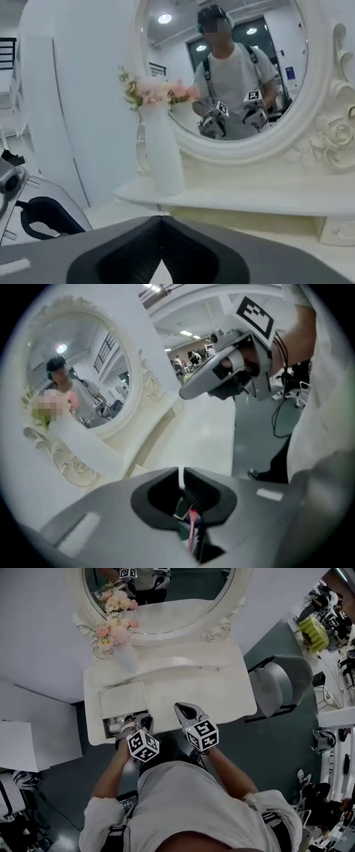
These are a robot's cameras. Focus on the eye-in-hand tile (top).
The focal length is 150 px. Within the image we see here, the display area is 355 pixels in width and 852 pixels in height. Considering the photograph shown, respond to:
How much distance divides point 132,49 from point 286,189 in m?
0.58

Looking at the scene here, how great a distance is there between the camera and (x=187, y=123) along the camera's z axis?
19.25 inches

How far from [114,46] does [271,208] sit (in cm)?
71.0

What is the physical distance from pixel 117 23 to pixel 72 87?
0.48 meters

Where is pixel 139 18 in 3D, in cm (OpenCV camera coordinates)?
(-11.8, -41.1, 40.1)

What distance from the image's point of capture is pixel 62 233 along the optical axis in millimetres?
137

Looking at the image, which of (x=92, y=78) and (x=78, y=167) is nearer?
(x=92, y=78)

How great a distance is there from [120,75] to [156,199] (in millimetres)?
328

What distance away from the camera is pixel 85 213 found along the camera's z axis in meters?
0.37

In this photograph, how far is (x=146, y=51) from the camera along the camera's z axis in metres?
0.45

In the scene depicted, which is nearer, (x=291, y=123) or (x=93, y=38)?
(x=291, y=123)

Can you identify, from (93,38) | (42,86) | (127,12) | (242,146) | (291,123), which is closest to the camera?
(291,123)

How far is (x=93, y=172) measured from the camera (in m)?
0.81

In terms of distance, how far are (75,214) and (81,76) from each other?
2.534 feet

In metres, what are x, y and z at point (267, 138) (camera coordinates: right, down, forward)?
(0.208, -0.008, 0.324)

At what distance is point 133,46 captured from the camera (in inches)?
17.04

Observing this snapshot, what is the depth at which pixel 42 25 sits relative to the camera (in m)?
0.84

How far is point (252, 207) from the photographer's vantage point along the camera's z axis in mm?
271

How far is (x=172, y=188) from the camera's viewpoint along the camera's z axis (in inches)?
14.87

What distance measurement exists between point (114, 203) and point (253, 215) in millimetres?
395

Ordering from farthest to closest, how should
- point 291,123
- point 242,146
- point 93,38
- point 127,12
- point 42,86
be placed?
1. point 42,86
2. point 93,38
3. point 127,12
4. point 242,146
5. point 291,123

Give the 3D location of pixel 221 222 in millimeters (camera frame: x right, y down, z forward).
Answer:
(118, 208, 362)
